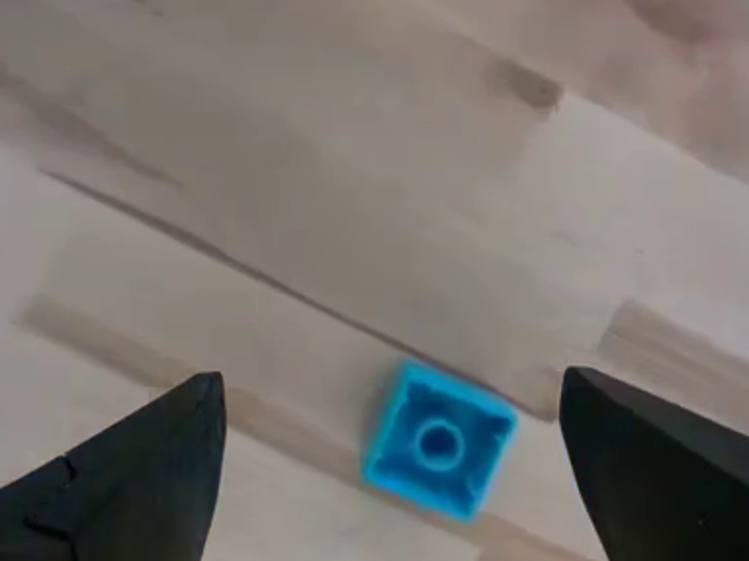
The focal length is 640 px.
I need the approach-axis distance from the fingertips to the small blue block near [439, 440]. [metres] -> ~0.051 m
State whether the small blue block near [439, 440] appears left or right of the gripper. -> right
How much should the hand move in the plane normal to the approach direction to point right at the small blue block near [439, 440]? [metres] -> right by 0.014 m, then down by 0.040 m
